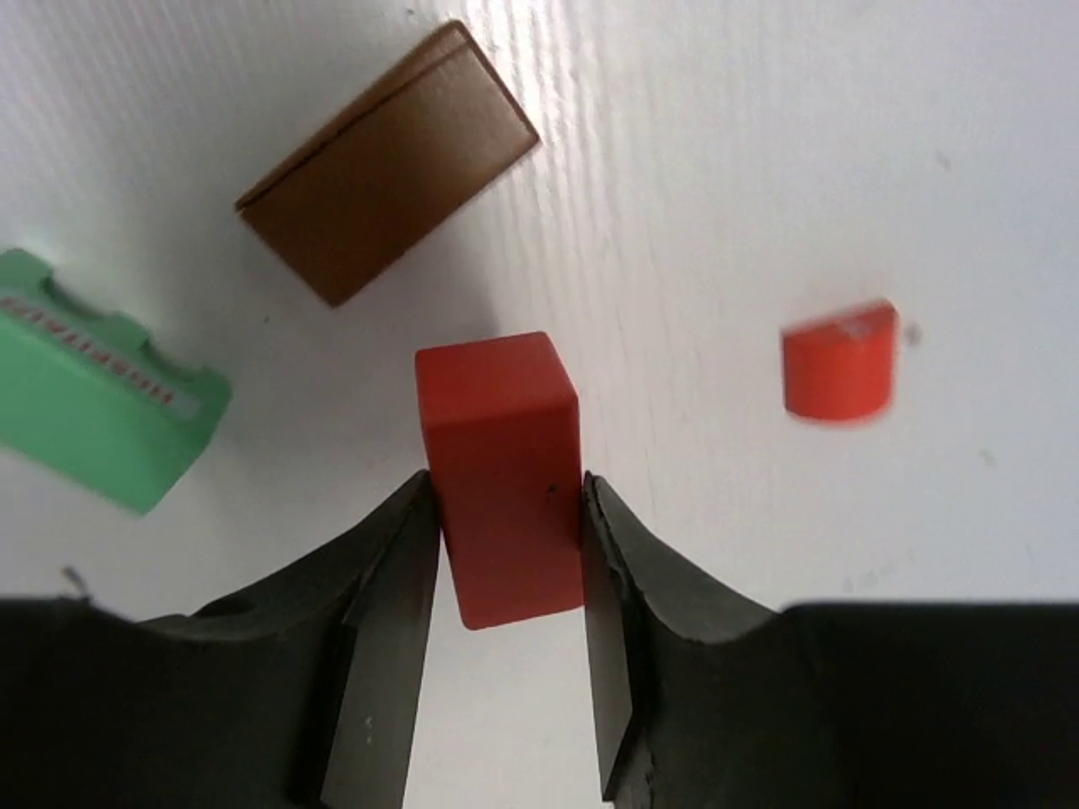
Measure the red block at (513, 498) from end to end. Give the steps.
Physical size ≈ 6.5 cm
Opposite edges: (487, 340), (533, 618)
Size in pixels = √((533 - 487)² + (618 - 340)²) = 282 px
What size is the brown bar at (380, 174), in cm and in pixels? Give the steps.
Physical size ≈ 5.9 cm
Opposite edges: (280, 258), (498, 76)
Size in pixels = √((498 - 280)² + (258 - 76)²) = 284 px
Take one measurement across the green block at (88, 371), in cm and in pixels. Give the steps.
Physical size ≈ 4.0 cm
Opposite edges: (33, 458), (125, 315)
Size in pixels = √((125 - 33)² + (458 - 315)²) = 170 px
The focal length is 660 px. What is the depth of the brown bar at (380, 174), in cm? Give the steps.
Distance from the camera = focal length · physical size / size in pixels = 660 · 5.9 / 284 = 13.7 cm
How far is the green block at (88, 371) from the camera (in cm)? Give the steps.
Distance from the camera = focal length · physical size / size in pixels = 660 · 4.0 / 170 = 15.5 cm
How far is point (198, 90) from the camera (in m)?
0.148
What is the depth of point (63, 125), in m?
0.146
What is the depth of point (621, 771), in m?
0.084
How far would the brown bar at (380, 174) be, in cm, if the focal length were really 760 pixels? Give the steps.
Distance from the camera = focal length · physical size / size in pixels = 760 · 5.9 / 284 = 15.8 cm
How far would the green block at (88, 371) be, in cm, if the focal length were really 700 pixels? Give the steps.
Distance from the camera = focal length · physical size / size in pixels = 700 · 4.0 / 170 = 16.5 cm
